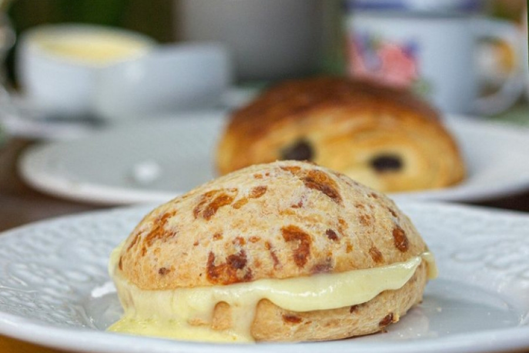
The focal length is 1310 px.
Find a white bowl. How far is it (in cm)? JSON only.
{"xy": [71, 63], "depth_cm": 77.3}
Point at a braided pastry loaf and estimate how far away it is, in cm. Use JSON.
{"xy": [345, 133], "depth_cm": 55.5}
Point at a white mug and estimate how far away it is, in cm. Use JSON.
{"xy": [429, 56], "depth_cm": 72.1}
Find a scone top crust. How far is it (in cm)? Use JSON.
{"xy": [267, 229], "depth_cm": 34.7}
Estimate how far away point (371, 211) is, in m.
0.361
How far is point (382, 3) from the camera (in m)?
0.726
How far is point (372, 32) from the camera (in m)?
0.724
